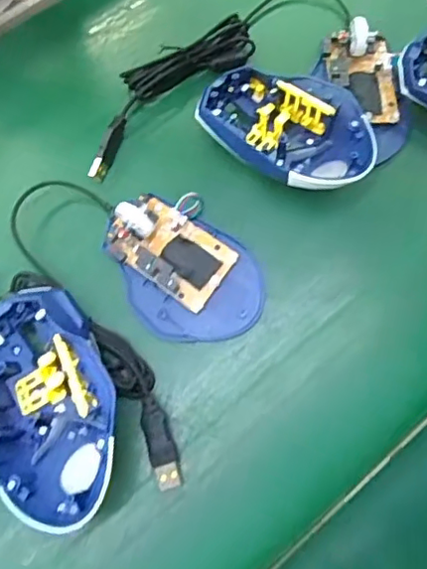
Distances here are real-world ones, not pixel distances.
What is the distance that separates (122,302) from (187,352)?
0.165ft

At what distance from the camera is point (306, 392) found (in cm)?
35.6

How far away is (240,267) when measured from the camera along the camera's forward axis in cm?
36.8

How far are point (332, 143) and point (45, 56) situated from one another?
0.828ft

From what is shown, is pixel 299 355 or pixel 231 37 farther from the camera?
pixel 231 37

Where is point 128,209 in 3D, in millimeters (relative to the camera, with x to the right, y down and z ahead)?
(-53, -49, 353)

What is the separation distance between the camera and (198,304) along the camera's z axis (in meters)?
0.362

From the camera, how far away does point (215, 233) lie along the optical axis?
37.3 centimetres

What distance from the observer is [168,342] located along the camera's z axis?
36.2 centimetres

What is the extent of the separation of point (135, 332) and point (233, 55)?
0.209m

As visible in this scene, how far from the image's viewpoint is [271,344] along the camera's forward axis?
362 mm

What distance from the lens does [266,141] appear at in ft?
1.232

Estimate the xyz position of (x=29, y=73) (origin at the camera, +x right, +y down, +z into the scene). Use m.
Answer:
(-0.155, -0.177, 0.451)

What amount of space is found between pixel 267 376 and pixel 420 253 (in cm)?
12.5

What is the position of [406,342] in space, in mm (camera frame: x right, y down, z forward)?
(115, 30, 366)

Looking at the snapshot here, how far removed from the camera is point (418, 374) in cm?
36.1

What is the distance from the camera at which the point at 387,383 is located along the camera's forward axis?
36.0 cm

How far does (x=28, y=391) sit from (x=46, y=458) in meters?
0.036

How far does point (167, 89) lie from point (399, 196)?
0.596 ft
